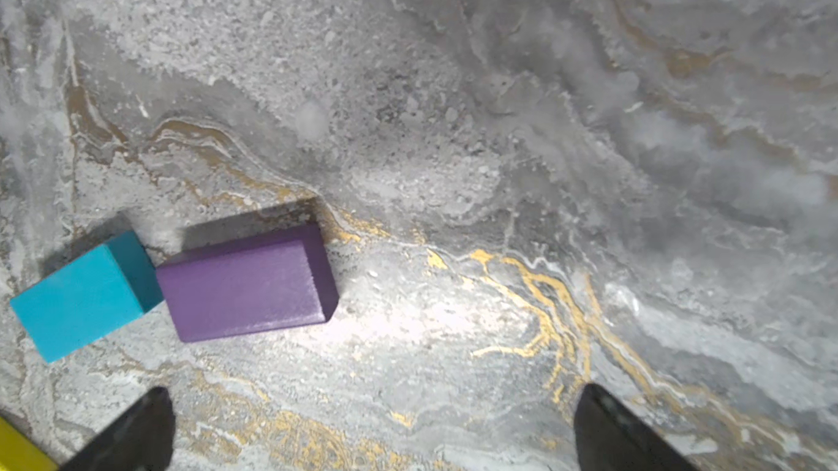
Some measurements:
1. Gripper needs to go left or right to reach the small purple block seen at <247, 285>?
Left.
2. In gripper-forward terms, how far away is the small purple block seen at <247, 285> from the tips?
0.050m.
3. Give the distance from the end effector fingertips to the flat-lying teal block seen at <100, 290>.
0.126m.
